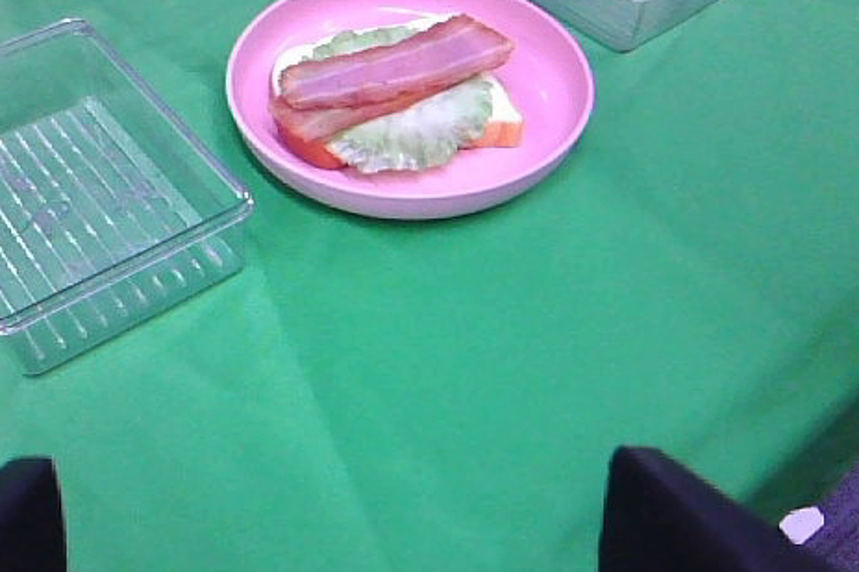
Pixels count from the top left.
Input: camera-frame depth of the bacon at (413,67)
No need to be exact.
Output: 526 mm
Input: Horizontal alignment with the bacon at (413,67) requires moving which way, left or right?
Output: right
